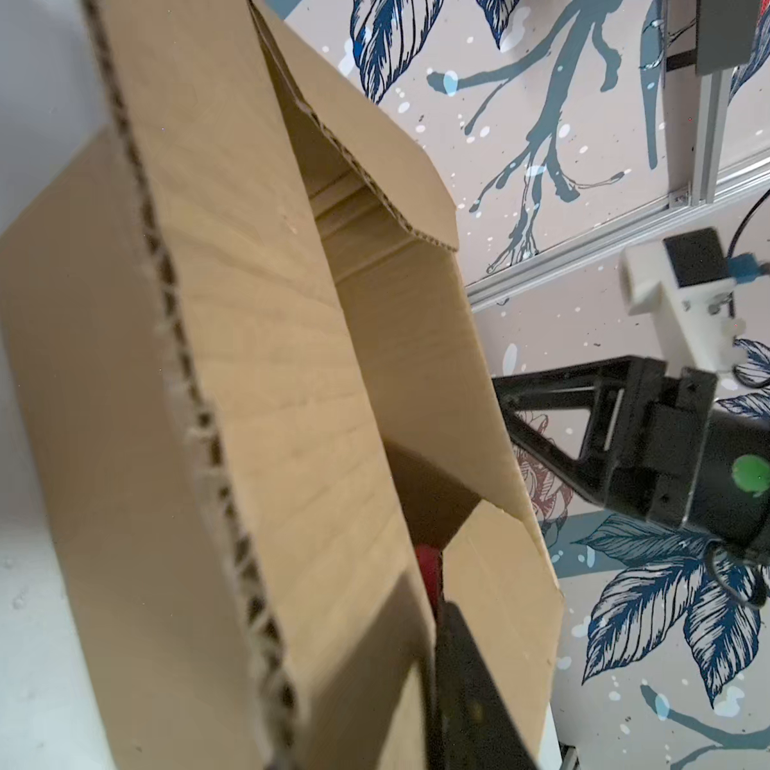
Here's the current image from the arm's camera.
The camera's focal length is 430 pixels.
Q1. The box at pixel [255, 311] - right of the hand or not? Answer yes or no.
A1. no

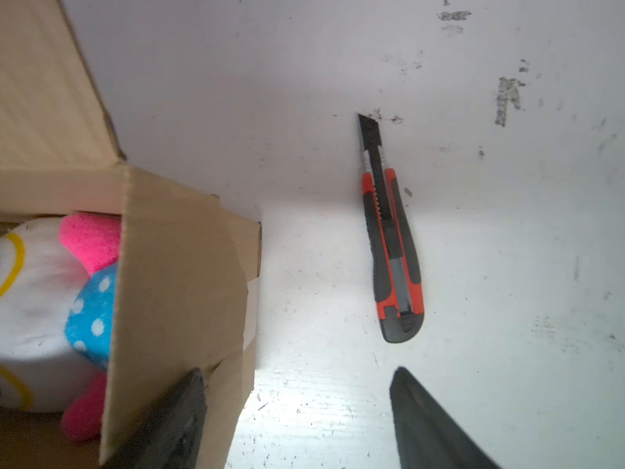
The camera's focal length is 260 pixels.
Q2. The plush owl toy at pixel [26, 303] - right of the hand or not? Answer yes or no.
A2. no

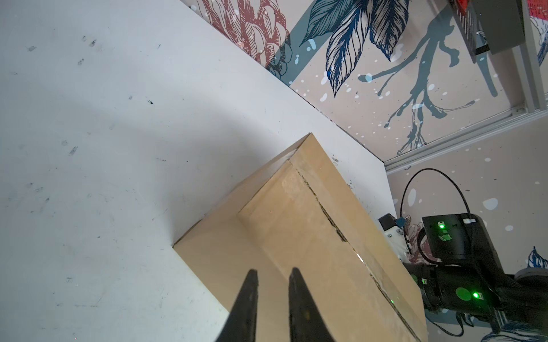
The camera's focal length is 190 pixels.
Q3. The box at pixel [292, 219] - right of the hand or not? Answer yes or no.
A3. yes

